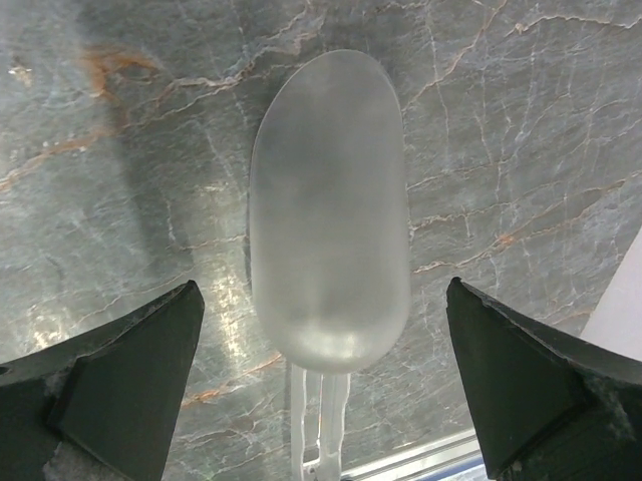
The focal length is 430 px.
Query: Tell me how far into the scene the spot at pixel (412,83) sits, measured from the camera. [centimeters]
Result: Roughly 14.6 centimeters from the viewpoint.
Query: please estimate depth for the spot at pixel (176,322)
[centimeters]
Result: That's 12.4 centimeters.
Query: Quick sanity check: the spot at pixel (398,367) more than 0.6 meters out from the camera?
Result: No
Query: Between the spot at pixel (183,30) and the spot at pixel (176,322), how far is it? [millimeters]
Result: I'd say 80 millimeters.
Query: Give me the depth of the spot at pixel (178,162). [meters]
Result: Roughly 0.136 meters.
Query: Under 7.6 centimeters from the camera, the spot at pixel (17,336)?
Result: No
